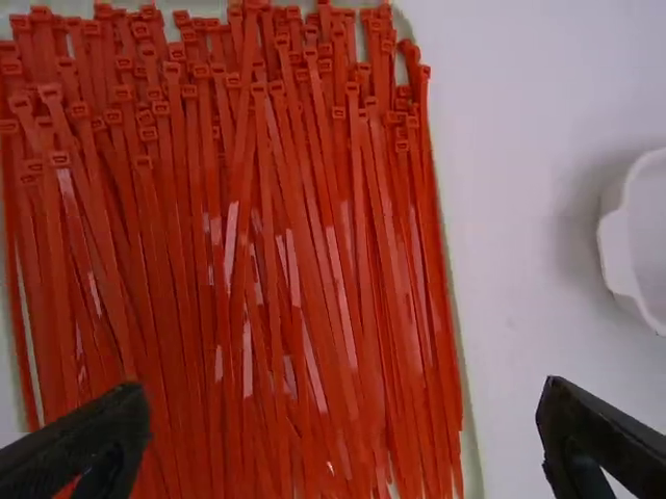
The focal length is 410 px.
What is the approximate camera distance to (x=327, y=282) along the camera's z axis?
25.4 cm

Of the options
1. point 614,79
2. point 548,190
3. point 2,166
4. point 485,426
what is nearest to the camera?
point 2,166

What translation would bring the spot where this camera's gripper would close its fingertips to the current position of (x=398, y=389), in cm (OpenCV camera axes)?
(3.6, 5.5, 17.3)

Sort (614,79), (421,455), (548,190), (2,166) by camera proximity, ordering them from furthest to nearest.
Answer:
(614,79) > (548,190) > (421,455) > (2,166)

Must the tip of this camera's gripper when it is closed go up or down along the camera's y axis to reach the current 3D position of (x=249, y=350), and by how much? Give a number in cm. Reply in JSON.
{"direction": "down", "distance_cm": 2.4}

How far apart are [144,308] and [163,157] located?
86 millimetres

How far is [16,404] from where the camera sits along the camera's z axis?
0.701ft

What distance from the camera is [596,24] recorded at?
0.342 metres

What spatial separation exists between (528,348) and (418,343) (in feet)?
0.319

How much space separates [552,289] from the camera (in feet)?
1.037

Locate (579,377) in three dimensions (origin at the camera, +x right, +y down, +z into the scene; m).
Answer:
(0.188, 0.099, 0.319)

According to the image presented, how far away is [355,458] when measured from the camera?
257mm

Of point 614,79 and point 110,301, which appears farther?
point 614,79

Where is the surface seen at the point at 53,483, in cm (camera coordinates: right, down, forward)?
(-4.6, 3.7, 6.5)

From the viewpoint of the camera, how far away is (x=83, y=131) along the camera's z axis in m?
0.221

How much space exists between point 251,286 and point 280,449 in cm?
10.1

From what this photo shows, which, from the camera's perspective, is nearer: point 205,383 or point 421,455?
point 205,383

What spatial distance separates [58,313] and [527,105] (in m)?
0.349

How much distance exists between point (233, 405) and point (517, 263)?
0.740ft

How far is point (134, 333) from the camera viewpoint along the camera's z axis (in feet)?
0.749

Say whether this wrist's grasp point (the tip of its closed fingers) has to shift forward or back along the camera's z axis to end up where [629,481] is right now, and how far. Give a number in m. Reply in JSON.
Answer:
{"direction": "back", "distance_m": 0.028}

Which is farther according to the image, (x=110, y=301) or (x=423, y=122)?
(x=423, y=122)

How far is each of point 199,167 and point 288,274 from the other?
82 millimetres

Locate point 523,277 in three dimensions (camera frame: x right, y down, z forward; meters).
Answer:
(0.139, 0.018, 0.310)

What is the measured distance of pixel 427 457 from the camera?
272mm

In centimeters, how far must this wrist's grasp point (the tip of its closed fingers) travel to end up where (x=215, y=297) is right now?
16.2

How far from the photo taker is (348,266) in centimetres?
25.9
